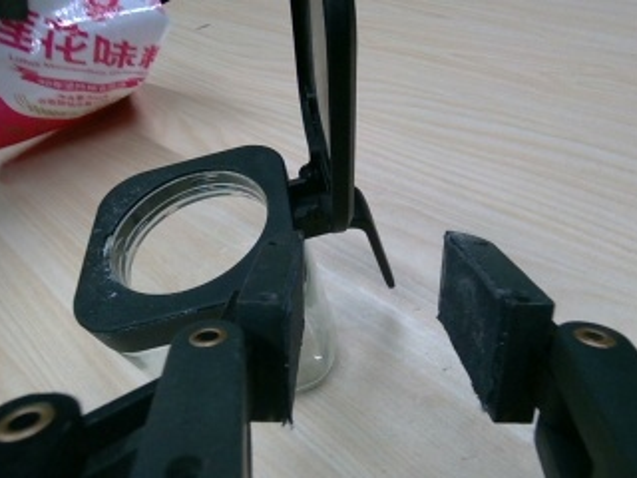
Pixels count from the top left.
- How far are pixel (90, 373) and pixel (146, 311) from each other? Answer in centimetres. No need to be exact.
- Looks like 12 cm.
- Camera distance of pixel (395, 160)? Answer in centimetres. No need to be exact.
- The camera is 27 cm from pixel (395, 160).
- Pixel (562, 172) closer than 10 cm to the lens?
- No
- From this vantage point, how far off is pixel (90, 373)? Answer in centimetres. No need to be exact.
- About 22 cm from the camera.
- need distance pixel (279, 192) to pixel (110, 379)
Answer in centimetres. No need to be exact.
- Roughly 14 cm in a straight line.
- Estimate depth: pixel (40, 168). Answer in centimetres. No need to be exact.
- Maybe 35 cm.
